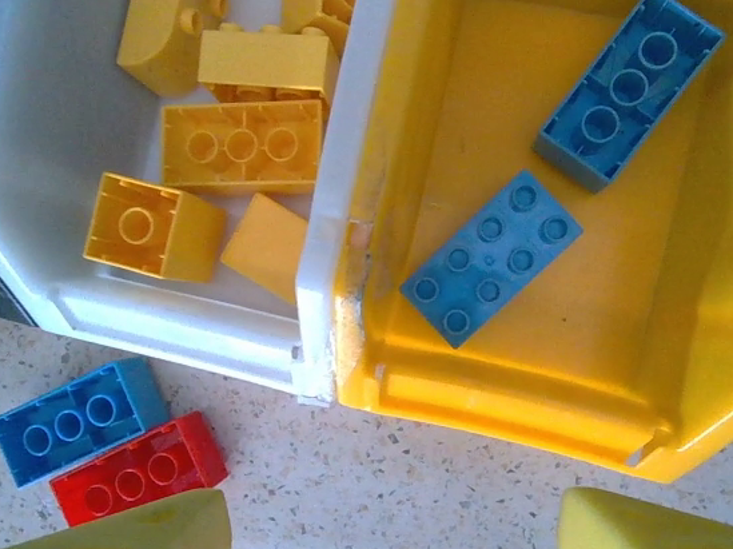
<question>Someone sharing the camera's viewpoint is told to glance toward the blue lego @ [111, 405]. With 12 o'clock straight ahead, should they glance nearer 3 o'clock or 9 o'clock?</question>
<answer>9 o'clock</answer>
<question>Would the small blue plastic brick @ [524, 229] have to move rightward in the image to sit directly above or below the blue lego @ [111, 405]?</question>
<answer>No</answer>
<question>To reach the small blue plastic brick @ [524, 229] starting at the red lego @ [176, 458], which would be the wrong way to move in the image, right or left?</question>
<answer>Left</answer>
